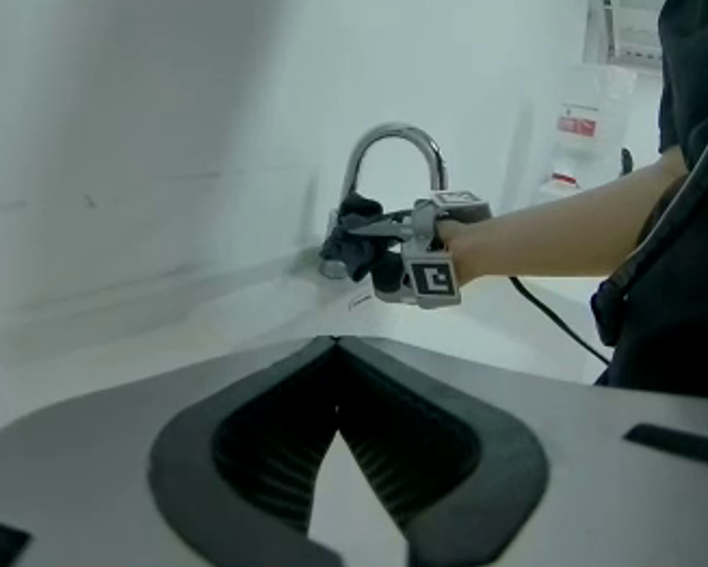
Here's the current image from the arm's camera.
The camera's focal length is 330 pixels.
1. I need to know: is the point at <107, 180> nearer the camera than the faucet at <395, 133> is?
yep
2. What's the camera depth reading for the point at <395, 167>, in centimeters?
64.5
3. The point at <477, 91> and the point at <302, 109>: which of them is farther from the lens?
point at <477, 91>
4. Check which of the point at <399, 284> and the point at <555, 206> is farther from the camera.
point at <399, 284>
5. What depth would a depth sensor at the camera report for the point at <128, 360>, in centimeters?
33.9
